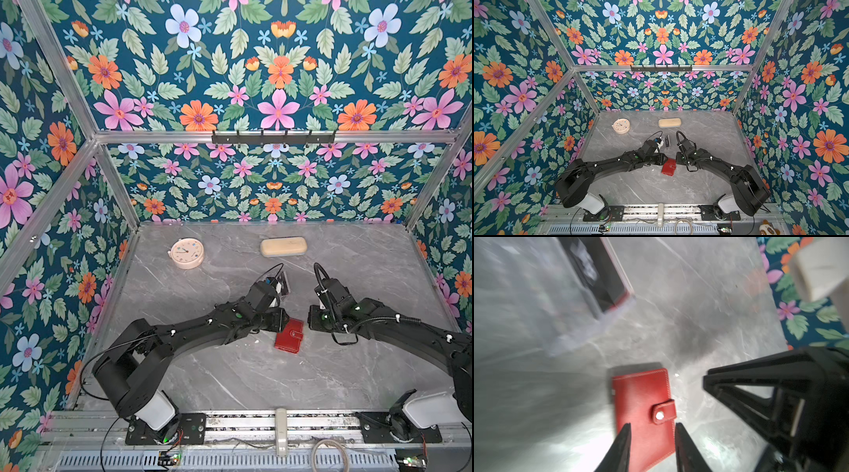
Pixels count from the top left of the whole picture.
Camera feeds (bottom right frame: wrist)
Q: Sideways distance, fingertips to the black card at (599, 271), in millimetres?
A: Roughly 47 mm to the left for the black card at (599, 271).
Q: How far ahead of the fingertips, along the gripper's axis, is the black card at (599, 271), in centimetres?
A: About 7.4 cm.
